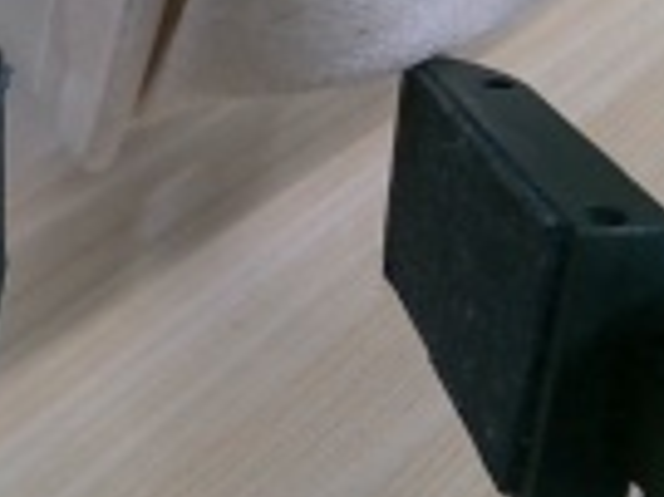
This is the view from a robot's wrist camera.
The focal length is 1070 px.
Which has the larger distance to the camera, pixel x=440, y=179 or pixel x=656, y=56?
Pixel x=656, y=56.
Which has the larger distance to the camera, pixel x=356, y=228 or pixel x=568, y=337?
Pixel x=356, y=228.
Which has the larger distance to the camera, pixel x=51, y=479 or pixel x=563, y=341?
Pixel x=51, y=479.
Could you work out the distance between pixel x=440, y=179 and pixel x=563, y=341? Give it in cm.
Roughly 2.5 cm.
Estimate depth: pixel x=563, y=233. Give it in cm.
Roughly 8.5 cm.
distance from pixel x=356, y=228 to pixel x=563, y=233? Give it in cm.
Roughly 14.4 cm.
